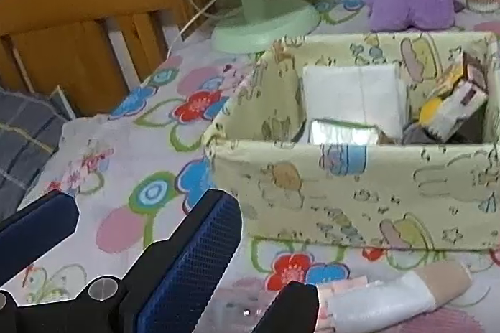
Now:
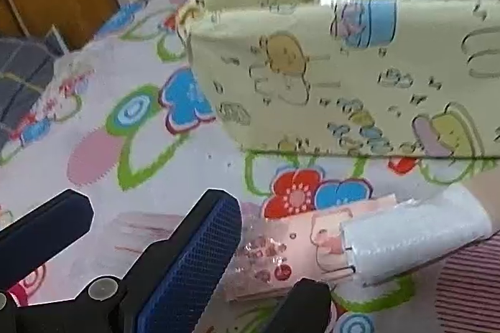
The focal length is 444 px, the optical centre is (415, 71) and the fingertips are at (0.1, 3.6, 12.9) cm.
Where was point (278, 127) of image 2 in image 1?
[278, 222]
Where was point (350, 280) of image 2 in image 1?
out of view
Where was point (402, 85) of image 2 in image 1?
[371, 200]
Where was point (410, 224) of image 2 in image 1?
[376, 299]
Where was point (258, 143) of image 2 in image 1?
[262, 232]
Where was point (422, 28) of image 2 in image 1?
[385, 165]
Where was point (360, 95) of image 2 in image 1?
[341, 206]
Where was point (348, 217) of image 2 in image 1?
[331, 292]
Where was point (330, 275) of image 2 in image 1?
out of view
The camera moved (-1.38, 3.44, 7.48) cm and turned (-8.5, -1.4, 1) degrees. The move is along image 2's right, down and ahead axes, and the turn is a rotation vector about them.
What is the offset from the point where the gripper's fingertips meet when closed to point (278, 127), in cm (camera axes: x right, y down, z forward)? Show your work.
In image 1: (278, 222)
Lens distortion: too large to triangulate
Depth ~ 23.1 cm
Right of the camera ~ -7.4 cm
Down from the camera ~ 3.0 cm
From the fingertips = (right, down, depth) - fingertips = (-7.4, 3.0, 23.1) - (0.1, 3.6, 12.9) = (-7.5, -0.6, 10.2) cm
Is that point where the fingertips would close? no
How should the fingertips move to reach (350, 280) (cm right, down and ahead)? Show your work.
In image 1: out of view, so can't triangulate
Depth ~ 18.9 cm
Right of the camera ~ -3.0 cm
Down from the camera ~ 9.8 cm
From the fingertips = (right, down, depth) - fingertips = (-3.0, 9.8, 18.9) - (0.1, 3.6, 12.9) = (-3.1, 6.2, 6.0) cm
Is that point where the fingertips would close? no
